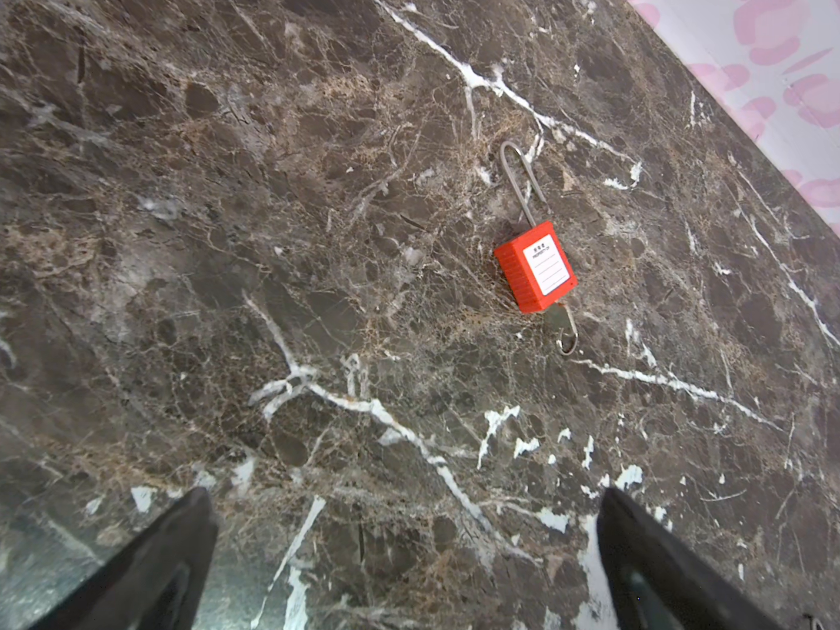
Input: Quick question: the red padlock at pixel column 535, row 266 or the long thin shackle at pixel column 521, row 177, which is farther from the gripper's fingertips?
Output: long thin shackle
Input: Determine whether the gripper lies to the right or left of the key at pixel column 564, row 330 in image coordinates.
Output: left
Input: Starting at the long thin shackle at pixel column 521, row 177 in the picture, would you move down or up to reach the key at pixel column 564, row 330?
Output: down
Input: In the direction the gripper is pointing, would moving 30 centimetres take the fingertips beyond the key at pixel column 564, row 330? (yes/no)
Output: yes
